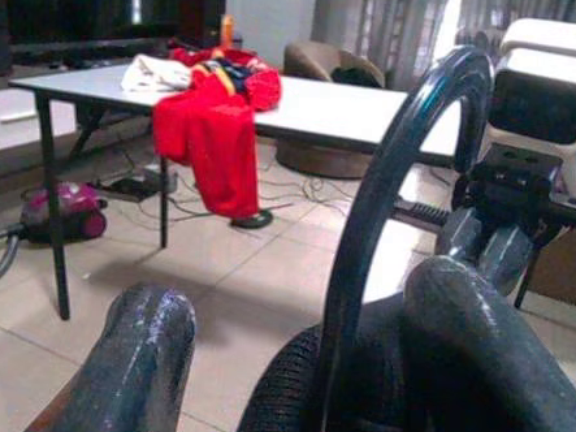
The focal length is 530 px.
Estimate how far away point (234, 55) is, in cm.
119.2
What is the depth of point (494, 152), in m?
0.259
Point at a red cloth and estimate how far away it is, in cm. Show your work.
Location: (203, 126)
Edges: (153, 118), (254, 137)
Apparent size = √((254 − 153)² + (137 − 118)²) = 103 px
Physical size ≈ 21.6 cm
Depth = focal length × physical size ÷ apparent size = 530 × 21.6 ÷ 103 = 111.1 cm
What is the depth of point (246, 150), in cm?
105.3
